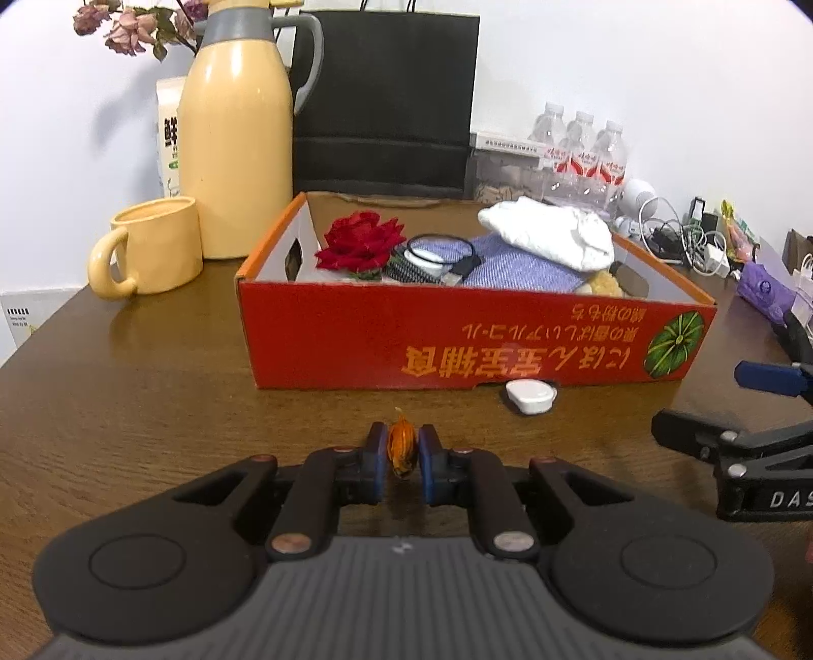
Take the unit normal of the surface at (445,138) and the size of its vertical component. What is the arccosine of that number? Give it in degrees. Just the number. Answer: 87
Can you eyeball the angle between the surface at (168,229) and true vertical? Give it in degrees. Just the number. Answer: 3
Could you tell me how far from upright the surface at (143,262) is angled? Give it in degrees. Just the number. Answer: 3
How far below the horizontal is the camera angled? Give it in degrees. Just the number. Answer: 31
